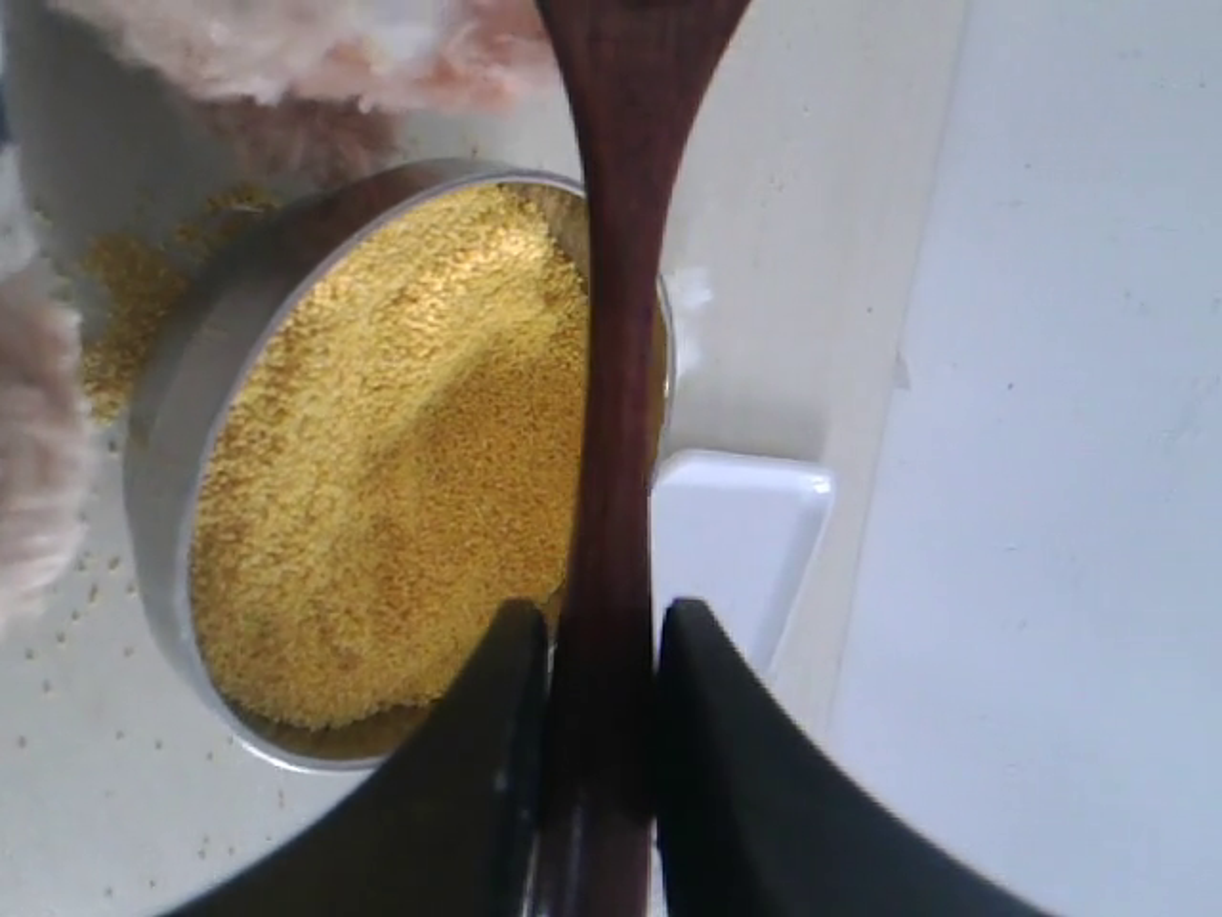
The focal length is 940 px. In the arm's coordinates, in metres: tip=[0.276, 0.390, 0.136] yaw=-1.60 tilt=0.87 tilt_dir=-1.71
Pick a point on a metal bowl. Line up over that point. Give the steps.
Metal bowl: at (163, 440)
Going straight down, the gripper lands at: (154, 408)
Offset right in the picture: about -0.009 m
Offset up in the picture: about 0.004 m
Picture right, in the arm's axes = (cos(yaw), sin(yaw)) = (cos(-1.60), sin(-1.60)) = (-0.029, -1.000)
Picture up, in the arm's axes = (-sin(yaw), cos(yaw)) = (1.000, -0.029)
Move = offset right * picture right + offset up * picture up = -0.009 * (-0.029, -1.000) + 0.004 * (1.000, -0.029) = (0.004, 0.009) m
Target = tip + move = (0.276, 0.390) + (0.004, 0.009) = (0.280, 0.399) m
Distance to move = sqrt(0.004^2 + 0.009^2) = 0.010 m
Lined up before moving (within 0.02 m)? 0.010 < 0.02, so yes
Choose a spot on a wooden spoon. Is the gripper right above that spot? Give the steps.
Wooden spoon: at (615, 381)
Going straight down, the gripper lands at: (154, 408)
Offset right in the picture: about 0.001 m
Offset up in the picture: about 0.039 m
Picture right, in the arm's axes = (cos(yaw), sin(yaw)) = (cos(-1.60), sin(-1.60)) = (-0.029, -1.000)
Picture up, in the arm's axes = (-sin(yaw), cos(yaw)) = (1.000, -0.029)
Move = offset right * picture right + offset up * picture up = 0.001 * (-0.029, -1.000) + 0.039 * (1.000, -0.029) = (0.039, -0.002) m
Target = tip + move = (0.276, 0.390) + (0.039, -0.002) = (0.315, 0.388) m
Distance to move = sqrt(0.039^2 + (-0.002)^2) = 0.039 m
Lined up (within 0.02 m)? 0.039 >= 0.02, so no
